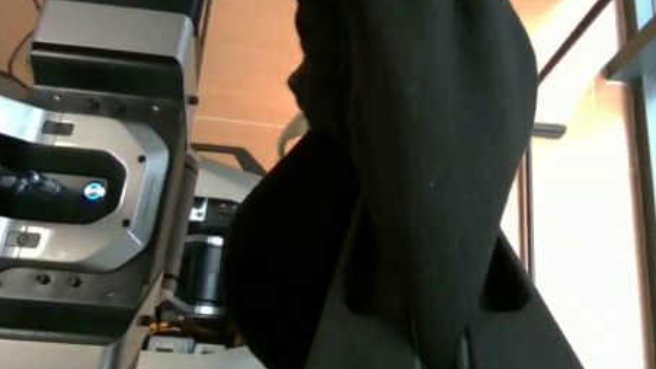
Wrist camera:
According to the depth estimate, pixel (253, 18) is 148 cm from the camera.
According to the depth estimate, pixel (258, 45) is 145 cm from the camera.
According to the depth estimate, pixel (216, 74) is 142 cm from the camera.
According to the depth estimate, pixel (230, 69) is 143 cm from the camera.
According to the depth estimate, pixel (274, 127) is 138 cm from the camera.
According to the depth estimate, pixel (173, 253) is 53 cm from the camera.
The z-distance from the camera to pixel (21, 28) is 155 cm.
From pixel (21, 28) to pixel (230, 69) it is 69 cm.
